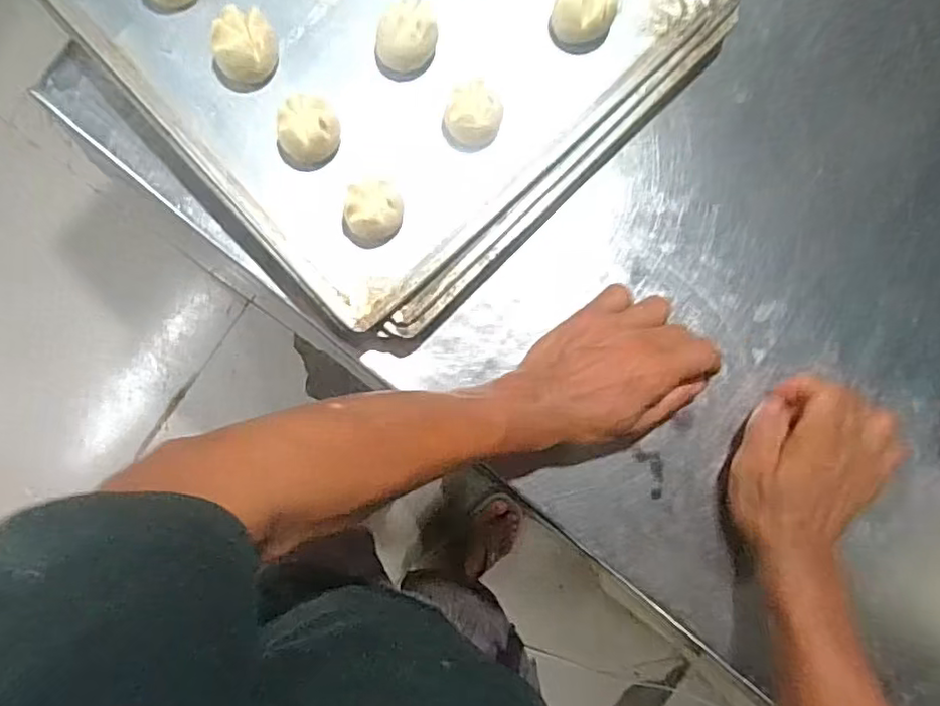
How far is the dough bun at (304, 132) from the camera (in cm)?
42.3
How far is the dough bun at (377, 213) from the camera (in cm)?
41.9
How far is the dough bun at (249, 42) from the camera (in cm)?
41.8
